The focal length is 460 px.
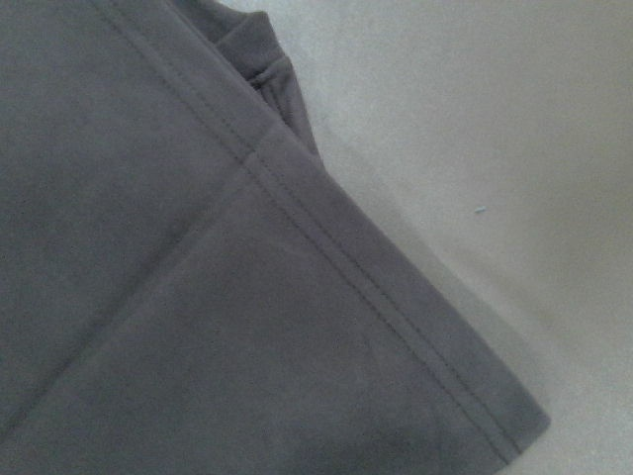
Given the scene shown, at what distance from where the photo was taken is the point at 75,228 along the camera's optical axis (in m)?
0.170

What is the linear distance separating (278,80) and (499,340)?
0.411 ft

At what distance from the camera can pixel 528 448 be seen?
0.534ft

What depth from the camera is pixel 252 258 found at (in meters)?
0.166

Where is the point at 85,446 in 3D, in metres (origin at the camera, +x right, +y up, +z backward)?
(-0.085, -0.077, -0.166)

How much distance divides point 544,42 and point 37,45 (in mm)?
192

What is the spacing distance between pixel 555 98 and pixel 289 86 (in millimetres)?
98

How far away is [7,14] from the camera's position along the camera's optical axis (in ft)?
0.578

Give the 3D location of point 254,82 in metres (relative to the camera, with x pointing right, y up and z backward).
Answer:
(-0.024, 0.057, -0.171)

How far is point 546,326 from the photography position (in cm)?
16.5

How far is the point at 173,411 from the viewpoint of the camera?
16.5 centimetres

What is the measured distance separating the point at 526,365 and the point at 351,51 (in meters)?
0.132

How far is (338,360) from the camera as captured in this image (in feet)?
0.536

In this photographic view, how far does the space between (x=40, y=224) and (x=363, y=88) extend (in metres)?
0.131

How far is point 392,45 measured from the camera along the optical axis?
172 mm

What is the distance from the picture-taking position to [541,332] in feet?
0.540

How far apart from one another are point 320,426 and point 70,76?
16.0 centimetres

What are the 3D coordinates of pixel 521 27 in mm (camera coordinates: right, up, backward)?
(76, 78, -170)
